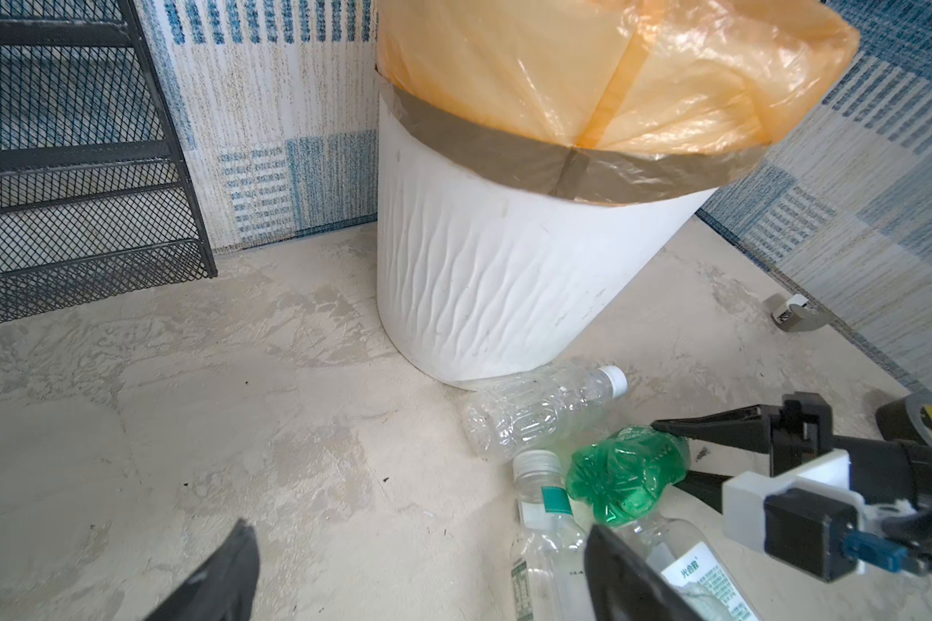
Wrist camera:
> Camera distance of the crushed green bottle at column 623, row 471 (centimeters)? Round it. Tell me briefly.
The distance between the lens and the crushed green bottle at column 623, row 471 is 28cm.
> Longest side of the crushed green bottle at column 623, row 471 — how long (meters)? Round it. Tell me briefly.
Measured along its longest side, the crushed green bottle at column 623, row 471 is about 0.10m.
